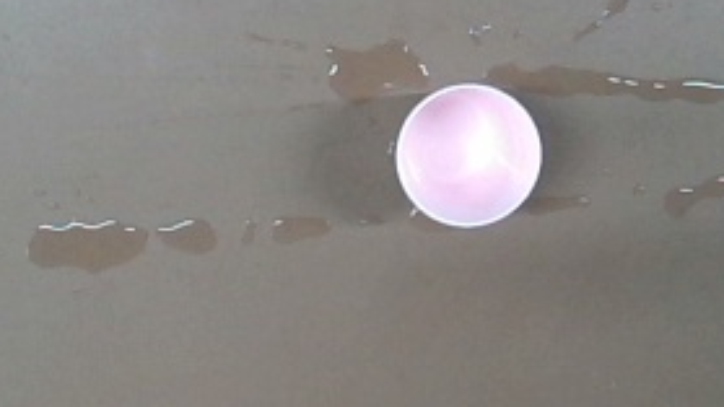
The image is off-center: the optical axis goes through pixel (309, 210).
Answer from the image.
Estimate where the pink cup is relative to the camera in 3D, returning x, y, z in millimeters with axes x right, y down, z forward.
(92, -35, 573)
